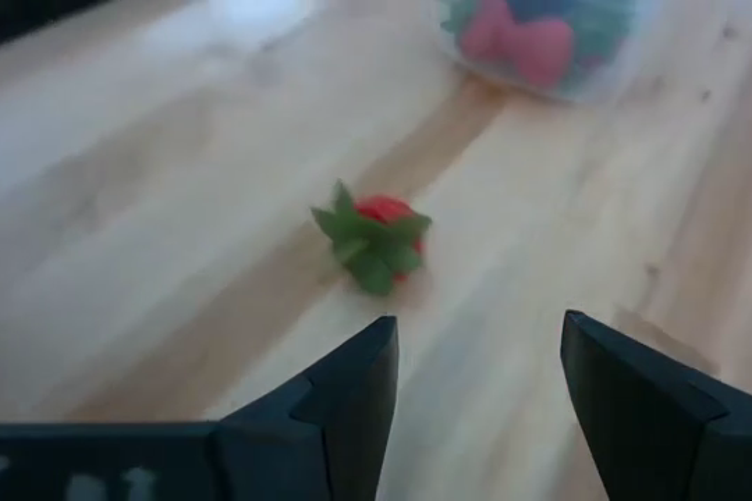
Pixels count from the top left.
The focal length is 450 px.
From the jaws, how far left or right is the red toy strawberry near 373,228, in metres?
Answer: 0.031 left
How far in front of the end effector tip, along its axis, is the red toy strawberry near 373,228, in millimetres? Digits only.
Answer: 47
